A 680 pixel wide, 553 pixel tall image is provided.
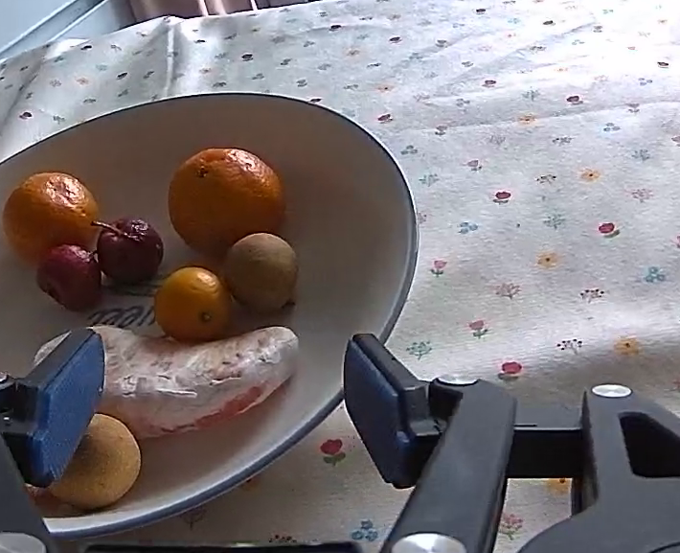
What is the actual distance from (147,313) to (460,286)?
0.371ft

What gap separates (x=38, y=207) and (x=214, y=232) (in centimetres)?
7.4

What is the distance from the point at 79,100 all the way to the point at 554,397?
34.0 cm

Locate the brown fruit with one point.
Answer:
(100, 460)

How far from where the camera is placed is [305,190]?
26.6 centimetres

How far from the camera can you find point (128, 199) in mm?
296

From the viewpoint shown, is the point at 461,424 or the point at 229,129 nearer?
the point at 461,424

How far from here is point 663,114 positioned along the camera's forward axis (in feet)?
0.95

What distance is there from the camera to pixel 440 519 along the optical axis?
2.70 inches

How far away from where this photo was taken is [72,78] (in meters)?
0.42

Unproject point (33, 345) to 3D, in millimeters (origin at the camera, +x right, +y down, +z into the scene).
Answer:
(-116, 29, 255)

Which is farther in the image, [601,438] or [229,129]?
[229,129]

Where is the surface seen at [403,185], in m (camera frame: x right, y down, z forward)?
(0.021, -0.029, 0.231)

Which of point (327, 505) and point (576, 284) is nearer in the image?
point (327, 505)

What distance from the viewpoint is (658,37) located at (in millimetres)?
344

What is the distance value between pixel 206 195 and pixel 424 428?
0.573 ft

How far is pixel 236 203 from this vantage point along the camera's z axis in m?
0.25

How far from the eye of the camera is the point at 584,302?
230 millimetres
